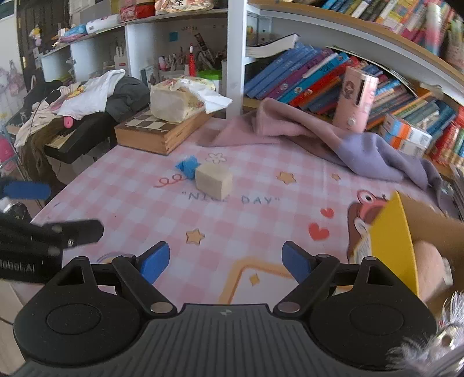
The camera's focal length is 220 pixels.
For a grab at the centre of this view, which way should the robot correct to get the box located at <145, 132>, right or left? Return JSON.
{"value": "left"}

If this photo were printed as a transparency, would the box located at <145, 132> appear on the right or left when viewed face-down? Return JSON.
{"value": "right"}

